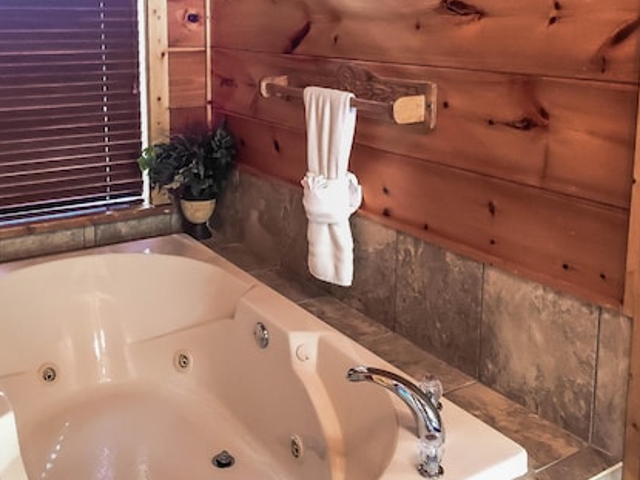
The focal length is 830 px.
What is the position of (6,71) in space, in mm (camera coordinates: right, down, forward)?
(-1092, -586, 2817)

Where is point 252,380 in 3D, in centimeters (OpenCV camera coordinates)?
(-21, 43, 256)

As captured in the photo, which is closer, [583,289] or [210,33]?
[583,289]

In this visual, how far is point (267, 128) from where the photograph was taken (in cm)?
290

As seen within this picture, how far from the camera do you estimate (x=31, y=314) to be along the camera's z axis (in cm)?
277

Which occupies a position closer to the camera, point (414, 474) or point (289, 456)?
point (414, 474)

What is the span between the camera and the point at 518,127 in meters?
1.91

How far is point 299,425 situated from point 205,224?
1147mm

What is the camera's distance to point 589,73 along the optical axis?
1729mm

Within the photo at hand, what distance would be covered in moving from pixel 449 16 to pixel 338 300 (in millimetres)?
992

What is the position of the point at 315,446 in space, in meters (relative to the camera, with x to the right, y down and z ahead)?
(-0.01, 0.55, 2.25)

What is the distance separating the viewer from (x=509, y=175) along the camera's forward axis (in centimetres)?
197

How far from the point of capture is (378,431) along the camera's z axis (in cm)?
201

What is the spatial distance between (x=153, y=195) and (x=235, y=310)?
2.47ft

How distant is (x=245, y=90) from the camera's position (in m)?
3.00

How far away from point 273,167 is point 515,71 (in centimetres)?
119

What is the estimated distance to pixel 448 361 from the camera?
7.43 ft

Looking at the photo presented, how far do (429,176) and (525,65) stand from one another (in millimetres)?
442

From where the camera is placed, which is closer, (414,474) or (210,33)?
(414,474)

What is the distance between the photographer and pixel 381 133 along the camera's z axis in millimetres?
2344

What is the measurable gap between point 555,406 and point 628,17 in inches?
35.0

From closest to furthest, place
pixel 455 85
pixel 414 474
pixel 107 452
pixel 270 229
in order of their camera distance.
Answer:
pixel 414 474 → pixel 455 85 → pixel 107 452 → pixel 270 229

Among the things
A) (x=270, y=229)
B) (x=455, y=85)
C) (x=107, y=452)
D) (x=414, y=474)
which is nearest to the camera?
(x=414, y=474)
